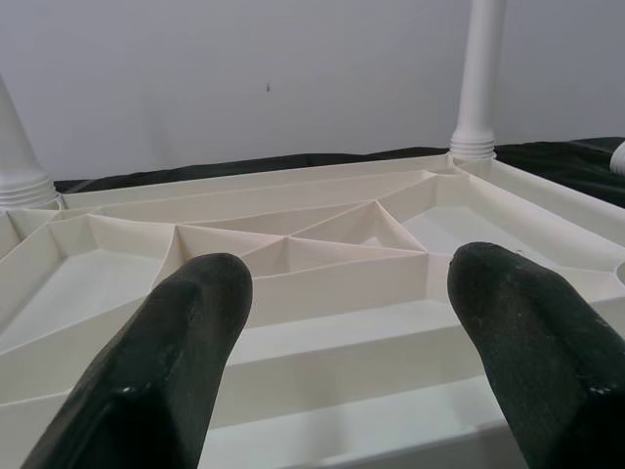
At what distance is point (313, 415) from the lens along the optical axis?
0.160 meters

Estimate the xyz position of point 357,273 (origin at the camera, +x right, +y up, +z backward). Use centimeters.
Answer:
(2.7, -2.5, -24.8)

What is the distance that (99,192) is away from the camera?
38.8 centimetres

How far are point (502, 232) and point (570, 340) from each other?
11.68 inches

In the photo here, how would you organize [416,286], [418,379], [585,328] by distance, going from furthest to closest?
[416,286] > [418,379] > [585,328]

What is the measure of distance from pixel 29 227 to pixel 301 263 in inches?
10.12

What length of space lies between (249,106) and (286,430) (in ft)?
1.805

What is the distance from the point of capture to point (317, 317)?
0.783ft

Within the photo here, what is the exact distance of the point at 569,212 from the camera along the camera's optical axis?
1.048 ft

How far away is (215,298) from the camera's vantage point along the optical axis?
8.1 centimetres

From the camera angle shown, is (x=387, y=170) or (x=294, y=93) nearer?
(x=387, y=170)

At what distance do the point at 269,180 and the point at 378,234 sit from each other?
0.454 feet

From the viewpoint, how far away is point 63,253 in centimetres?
33.3

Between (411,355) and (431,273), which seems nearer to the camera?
(411,355)

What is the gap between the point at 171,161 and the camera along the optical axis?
2.102ft

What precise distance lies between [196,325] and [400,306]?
0.192 metres

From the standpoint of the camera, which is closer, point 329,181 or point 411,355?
point 411,355

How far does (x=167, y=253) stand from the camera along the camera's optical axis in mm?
270

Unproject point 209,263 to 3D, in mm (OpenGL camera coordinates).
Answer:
(-24, -7, -92)

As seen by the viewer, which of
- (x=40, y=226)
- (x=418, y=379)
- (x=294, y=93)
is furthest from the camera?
(x=294, y=93)

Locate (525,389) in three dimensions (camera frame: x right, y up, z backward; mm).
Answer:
(38, -28, -70)

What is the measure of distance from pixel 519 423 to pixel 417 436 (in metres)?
0.079

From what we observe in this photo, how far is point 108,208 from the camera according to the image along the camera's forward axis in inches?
13.97
